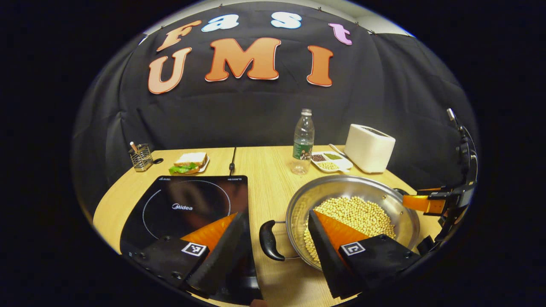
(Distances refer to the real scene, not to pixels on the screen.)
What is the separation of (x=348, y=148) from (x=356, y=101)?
1.359 ft

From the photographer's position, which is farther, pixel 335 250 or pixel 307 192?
pixel 307 192

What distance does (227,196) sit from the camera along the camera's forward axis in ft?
0.848

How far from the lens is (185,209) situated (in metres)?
0.201

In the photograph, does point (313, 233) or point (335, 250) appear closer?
point (335, 250)

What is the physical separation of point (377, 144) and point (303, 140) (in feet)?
0.762

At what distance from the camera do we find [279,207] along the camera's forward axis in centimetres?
26.4

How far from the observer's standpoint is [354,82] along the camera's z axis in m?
0.588

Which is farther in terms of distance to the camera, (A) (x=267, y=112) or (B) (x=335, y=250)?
(A) (x=267, y=112)

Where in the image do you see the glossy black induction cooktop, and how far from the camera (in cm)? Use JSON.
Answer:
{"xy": [187, 204], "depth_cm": 21.6}

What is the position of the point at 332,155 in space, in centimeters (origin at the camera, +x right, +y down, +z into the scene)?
(23.5, 0.4, 51.1)

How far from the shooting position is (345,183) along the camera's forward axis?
273mm

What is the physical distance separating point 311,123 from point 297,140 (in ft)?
0.196

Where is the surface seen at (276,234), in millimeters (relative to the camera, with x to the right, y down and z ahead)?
(6, 156, 200)

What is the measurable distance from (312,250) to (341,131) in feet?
2.418

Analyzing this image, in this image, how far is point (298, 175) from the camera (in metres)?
0.394

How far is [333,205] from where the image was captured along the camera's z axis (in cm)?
24.8

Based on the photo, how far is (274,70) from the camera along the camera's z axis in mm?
514
